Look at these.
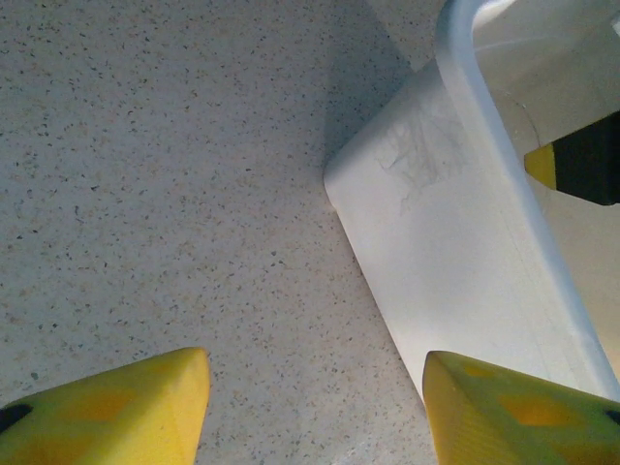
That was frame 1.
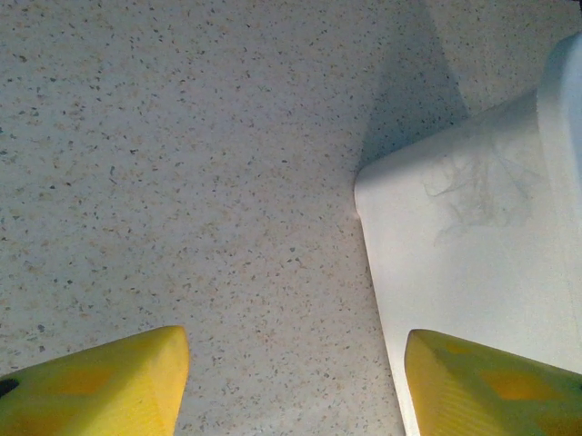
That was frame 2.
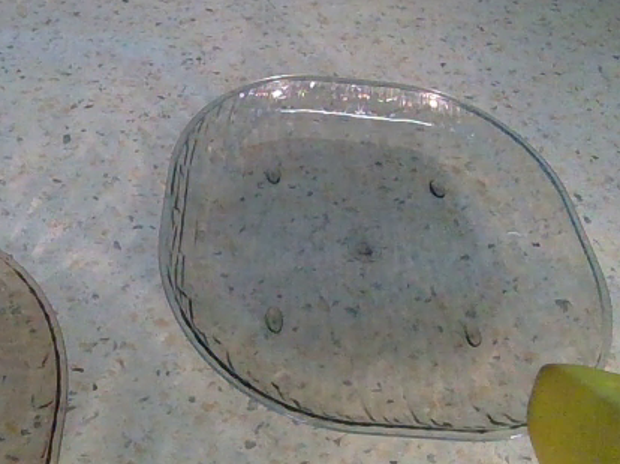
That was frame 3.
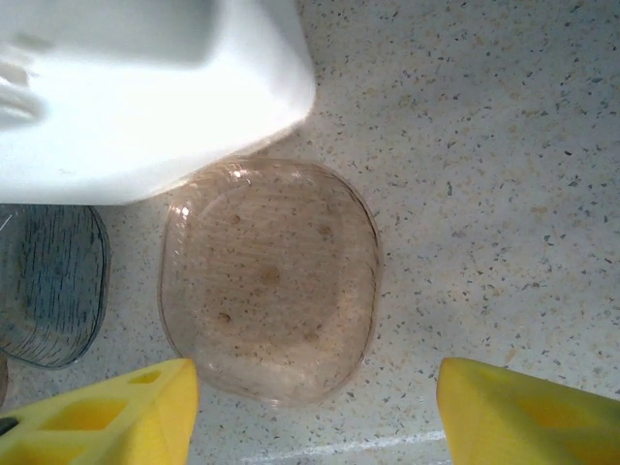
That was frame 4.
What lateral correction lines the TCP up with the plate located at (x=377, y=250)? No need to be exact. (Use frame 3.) Right by 0.05 m
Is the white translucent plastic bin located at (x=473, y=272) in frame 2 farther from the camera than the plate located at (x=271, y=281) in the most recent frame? Nope
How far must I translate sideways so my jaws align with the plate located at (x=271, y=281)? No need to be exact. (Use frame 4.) Left by 0.03 m
